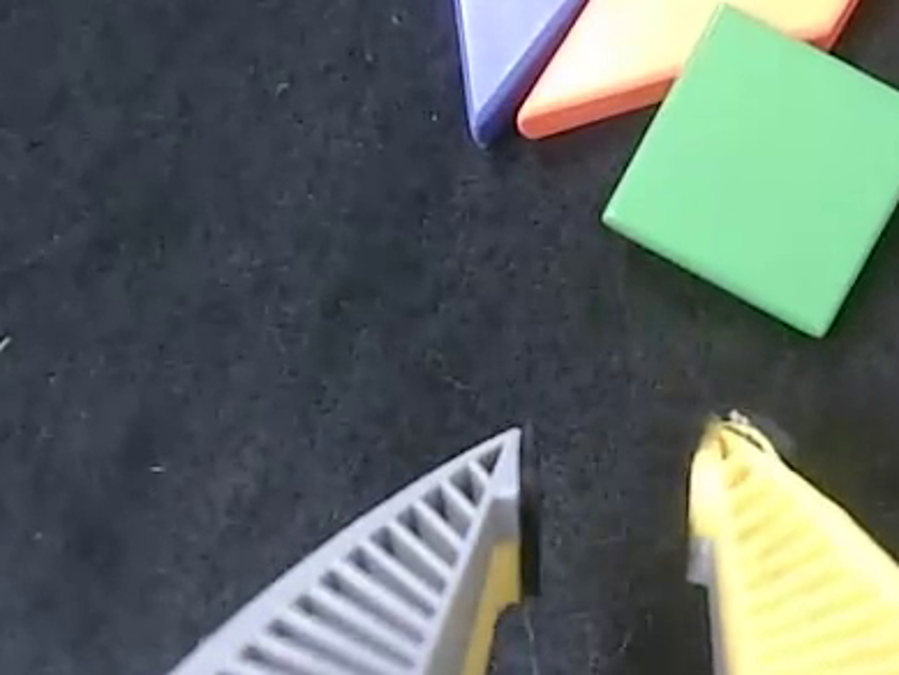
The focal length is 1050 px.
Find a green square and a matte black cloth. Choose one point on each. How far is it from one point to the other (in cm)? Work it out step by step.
Green square: pixel (770, 172), depth ~ 14.4 cm
Matte black cloth: pixel (209, 276), depth ~ 16.4 cm
Difference in the image plane ~ 8.5 cm
Depth difference = 16.4 - 14.4 = 2.0 cm
Straight-line distance = sqrt(difference in the image plane**2 + depth difference**2) = sqrt(8.5**2 + 2.0**2) = 8.7 cm
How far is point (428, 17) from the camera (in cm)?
16.8
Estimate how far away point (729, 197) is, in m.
0.14
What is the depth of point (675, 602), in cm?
14.6
